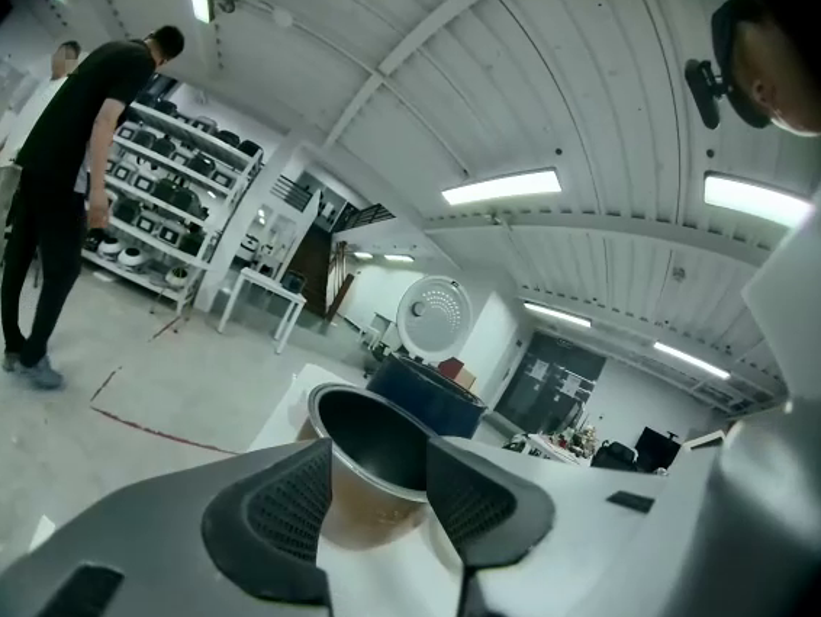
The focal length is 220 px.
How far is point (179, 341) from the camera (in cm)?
151.7
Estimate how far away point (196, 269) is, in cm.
194.0
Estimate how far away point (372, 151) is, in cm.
239.1
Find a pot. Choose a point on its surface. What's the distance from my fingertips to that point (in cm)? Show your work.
Where the fingertips would meet: at (396, 432), depth ≈ 11.0 cm
Pot: at (406, 382), depth ≈ 42.4 cm
Ahead = object depth - fingertip depth = 42.4 - 11.0 = 31.4 cm
Right of the fingertips ≈ 4.2 cm
Down from the fingertips ≈ 4.7 cm
Distance = √(ahead² + right² + down²) = √(31.4² + 4.2² + 4.7²) = 32.0 cm
